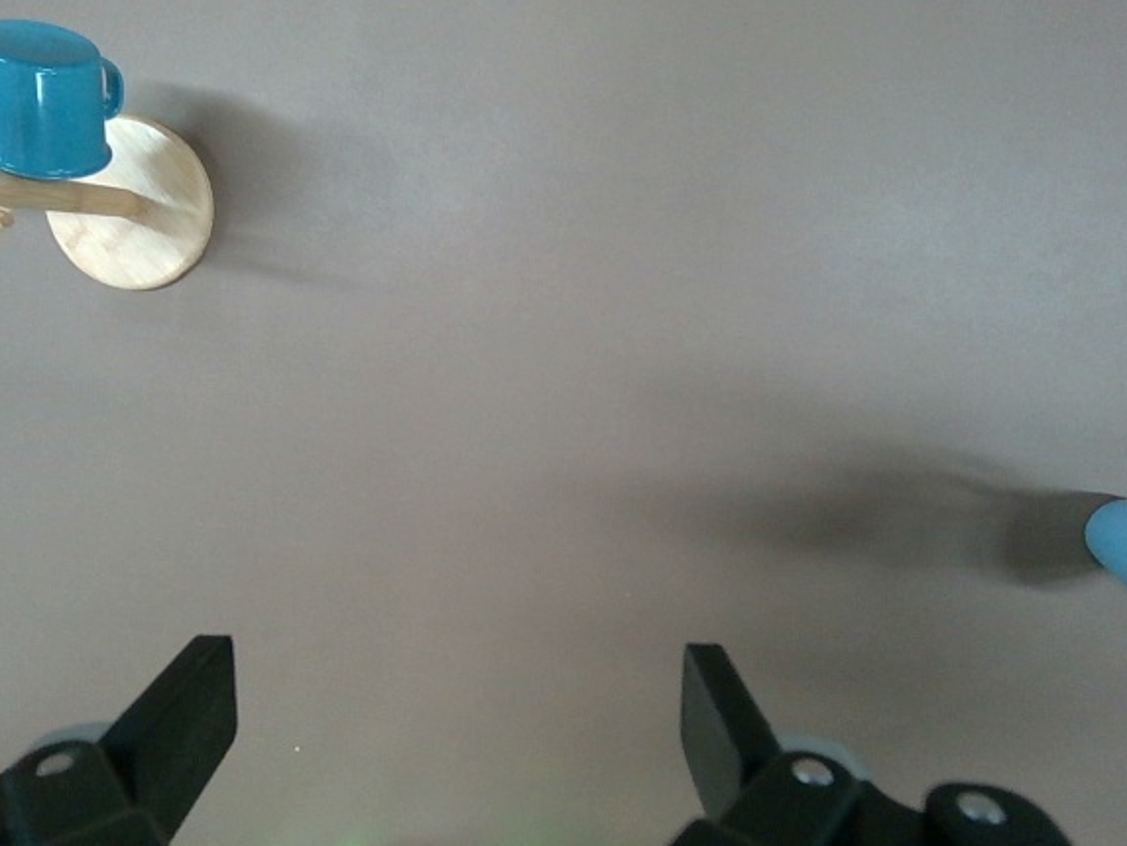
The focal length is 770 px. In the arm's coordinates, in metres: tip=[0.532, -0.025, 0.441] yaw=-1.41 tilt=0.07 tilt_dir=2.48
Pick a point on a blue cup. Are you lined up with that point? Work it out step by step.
Blue cup: at (50, 93)
Spot straight below the gripper: (525, 398)
Gap right in the image ~ -0.262 m
Gap up in the image ~ 0.202 m
Image right, in the arm's axes = (cos(yaw), sin(yaw)) = (cos(-1.41), sin(-1.41)) = (0.160, -0.987)
Image up, in the arm's axes = (-sin(yaw), cos(yaw)) = (0.987, 0.160)
Move = gap right * image right + gap up * image up = -0.262 * (0.160, -0.987) + 0.202 * (0.987, 0.160) = (0.157, 0.291) m
Target = tip + move = (0.532, -0.025) + (0.157, 0.291) = (0.689, 0.266) m
Length of the move = sqrt(0.157**2 + 0.291**2) = 0.331 m
Lined up (within 0.02 m)? 0.331 >= 0.02, so no
